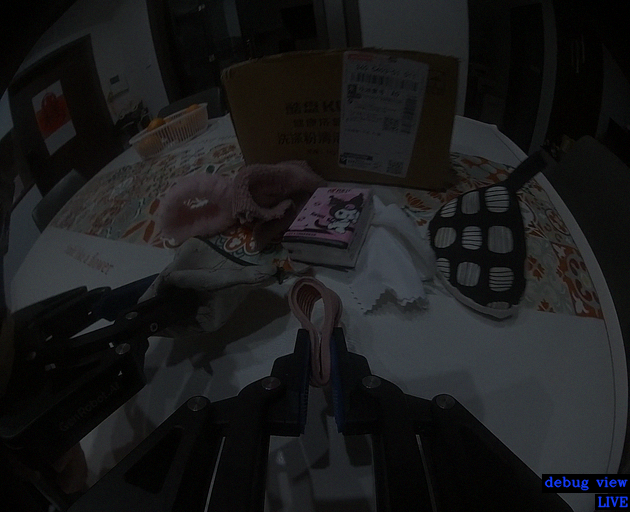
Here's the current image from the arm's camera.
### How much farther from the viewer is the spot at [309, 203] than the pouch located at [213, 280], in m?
0.078 m.

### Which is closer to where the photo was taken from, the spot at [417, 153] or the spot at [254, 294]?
The spot at [254, 294].

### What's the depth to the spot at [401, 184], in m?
0.242 m.

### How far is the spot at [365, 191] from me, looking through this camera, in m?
0.189 m.

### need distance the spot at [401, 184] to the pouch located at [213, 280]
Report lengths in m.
0.215 m.

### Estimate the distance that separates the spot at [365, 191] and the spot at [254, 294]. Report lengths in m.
0.121 m.

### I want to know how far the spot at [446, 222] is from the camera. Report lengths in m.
0.161 m.

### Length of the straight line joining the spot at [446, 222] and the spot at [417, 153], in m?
0.094 m.

